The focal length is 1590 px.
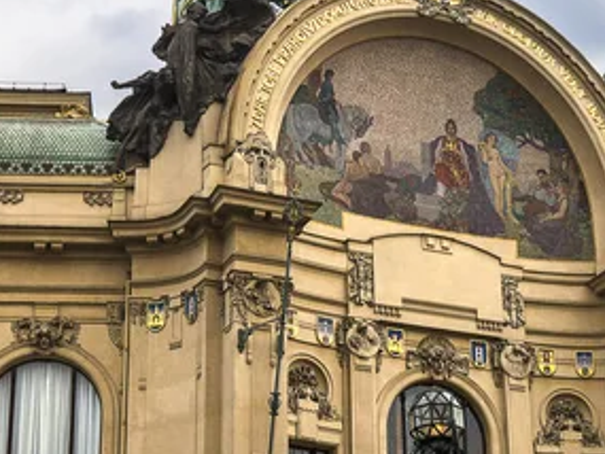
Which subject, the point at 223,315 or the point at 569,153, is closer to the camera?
the point at 223,315

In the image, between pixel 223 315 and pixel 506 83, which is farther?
pixel 506 83

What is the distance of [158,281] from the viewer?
30.9m

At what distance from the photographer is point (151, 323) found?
30590 mm

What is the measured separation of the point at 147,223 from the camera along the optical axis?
30.8 metres

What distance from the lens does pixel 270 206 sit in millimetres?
30093

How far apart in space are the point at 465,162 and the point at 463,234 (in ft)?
5.81

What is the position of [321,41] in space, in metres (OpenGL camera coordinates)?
(0.40, 3.84, -33.01)

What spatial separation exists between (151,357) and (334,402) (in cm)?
365

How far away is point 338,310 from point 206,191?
11.7 ft

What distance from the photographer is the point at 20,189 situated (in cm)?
3198

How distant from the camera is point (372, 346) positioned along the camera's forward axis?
31.5 metres

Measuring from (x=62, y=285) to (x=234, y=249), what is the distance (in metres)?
3.74

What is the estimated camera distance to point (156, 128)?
106 feet

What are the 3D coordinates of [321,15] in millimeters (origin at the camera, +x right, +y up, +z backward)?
(398, 4391, -33243)

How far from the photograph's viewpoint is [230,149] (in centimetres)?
3101

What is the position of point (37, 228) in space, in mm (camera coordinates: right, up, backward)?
(-5163, -21, -31054)

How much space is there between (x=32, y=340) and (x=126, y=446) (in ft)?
9.63

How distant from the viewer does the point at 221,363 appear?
96.7 feet

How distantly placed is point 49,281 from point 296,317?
16.1 ft
